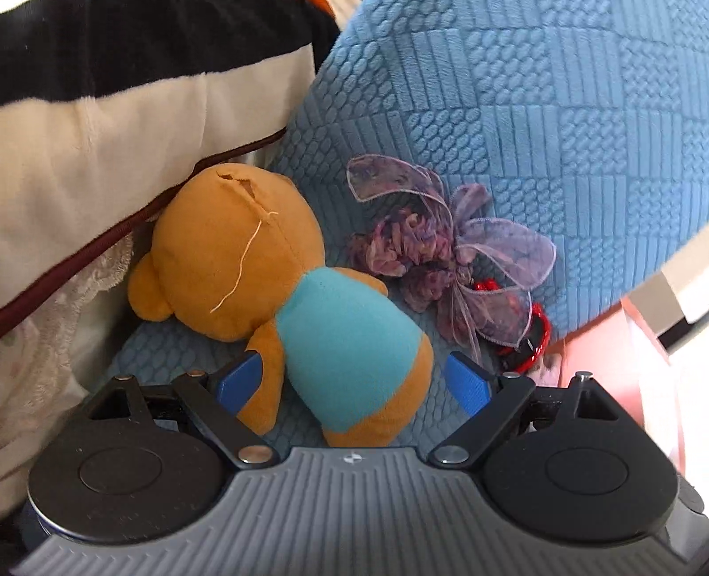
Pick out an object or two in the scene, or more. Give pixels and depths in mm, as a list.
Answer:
- blue cushioned seat (509, 146): 238 mm
- teal shirt (309, 310): 192 mm
- striped blanket (111, 110): 115 mm

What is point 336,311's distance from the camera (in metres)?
0.193

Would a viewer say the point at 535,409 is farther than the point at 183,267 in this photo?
No

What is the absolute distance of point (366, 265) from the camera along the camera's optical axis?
29.1cm

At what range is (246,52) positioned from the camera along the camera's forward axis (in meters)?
0.188

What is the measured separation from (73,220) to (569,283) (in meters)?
0.414

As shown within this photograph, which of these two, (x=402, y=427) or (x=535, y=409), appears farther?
(x=402, y=427)

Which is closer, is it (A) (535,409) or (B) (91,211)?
(A) (535,409)

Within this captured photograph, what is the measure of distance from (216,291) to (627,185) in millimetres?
341

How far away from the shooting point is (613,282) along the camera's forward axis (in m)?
0.274

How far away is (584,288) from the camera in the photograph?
0.294 m

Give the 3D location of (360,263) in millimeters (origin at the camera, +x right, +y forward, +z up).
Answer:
(6, 294, 16)

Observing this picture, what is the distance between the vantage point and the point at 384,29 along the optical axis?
7.62 inches

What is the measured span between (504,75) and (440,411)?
0.944ft

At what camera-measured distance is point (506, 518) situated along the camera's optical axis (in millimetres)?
42

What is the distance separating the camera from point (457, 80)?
0.214 m

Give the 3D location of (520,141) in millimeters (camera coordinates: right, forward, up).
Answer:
(137, 231, 115)

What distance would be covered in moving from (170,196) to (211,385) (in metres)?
0.162
